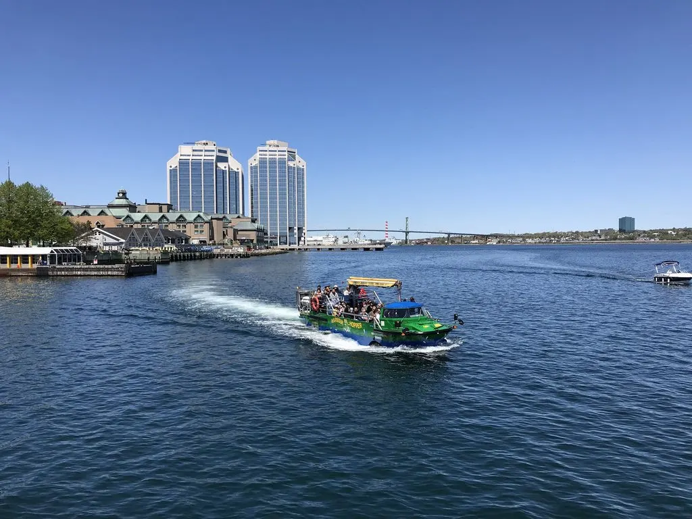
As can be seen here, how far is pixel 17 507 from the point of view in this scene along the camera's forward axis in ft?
48.6

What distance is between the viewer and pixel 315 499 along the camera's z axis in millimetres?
15188

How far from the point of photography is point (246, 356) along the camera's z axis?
3406cm

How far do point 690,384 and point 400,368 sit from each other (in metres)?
16.6

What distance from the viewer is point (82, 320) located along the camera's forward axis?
48.2 metres

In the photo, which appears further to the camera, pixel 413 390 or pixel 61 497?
pixel 413 390

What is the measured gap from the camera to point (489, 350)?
114 feet

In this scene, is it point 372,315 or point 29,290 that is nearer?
point 372,315

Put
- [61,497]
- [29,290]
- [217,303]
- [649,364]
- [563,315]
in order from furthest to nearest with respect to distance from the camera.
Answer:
[29,290] → [217,303] → [563,315] → [649,364] → [61,497]

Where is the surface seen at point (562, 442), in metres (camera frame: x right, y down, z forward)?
(8.91, 7.55, 19.09)

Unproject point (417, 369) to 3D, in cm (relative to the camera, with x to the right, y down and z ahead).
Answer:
(460, 708, 2992)

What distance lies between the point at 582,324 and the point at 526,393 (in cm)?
2423

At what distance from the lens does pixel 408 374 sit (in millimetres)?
28953

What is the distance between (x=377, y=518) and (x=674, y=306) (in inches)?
2283

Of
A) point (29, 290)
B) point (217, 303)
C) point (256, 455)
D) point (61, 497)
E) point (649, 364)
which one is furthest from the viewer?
point (29, 290)

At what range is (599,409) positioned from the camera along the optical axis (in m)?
22.7

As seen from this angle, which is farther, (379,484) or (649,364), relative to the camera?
(649,364)

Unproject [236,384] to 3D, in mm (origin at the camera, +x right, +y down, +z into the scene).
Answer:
(-6390, 7340, 27172)

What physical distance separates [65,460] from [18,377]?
1426 centimetres

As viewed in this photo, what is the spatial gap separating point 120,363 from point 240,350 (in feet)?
27.6

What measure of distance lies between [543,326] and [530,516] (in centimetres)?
3316

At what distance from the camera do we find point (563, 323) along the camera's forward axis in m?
46.2

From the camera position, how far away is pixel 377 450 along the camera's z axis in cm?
1864
